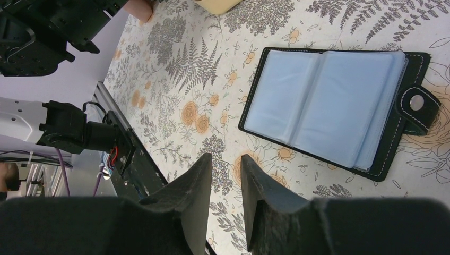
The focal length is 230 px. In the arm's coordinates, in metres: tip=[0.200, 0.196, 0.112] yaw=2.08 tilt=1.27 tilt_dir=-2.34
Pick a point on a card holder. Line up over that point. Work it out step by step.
Card holder: pixel (322, 109)
Spot straight below the gripper: (301, 170)
Gap right in the image ≈ 0.032 m
Gap up in the image ≈ 0.052 m
Image right, in the arm's axes = (cos(yaw), sin(yaw)) = (cos(2.08), sin(2.08)) = (-0.487, 0.873)
Image up, in the arm's axes = (-sin(yaw), cos(yaw)) = (-0.873, -0.487)
Move = gap right × image right + gap up × image up = 0.032 × (-0.487, 0.873) + 0.052 × (-0.873, -0.487) = (-0.061, 0.003) m
New position = tip + move = (0.200, 0.196) + (-0.061, 0.003) = (0.139, 0.199) m
Length of the move = √((-0.061)² + 0.003²) = 0.061 m
Lined up to begin with (within 0.02 m)? 0.061 ≥ 0.02, so no
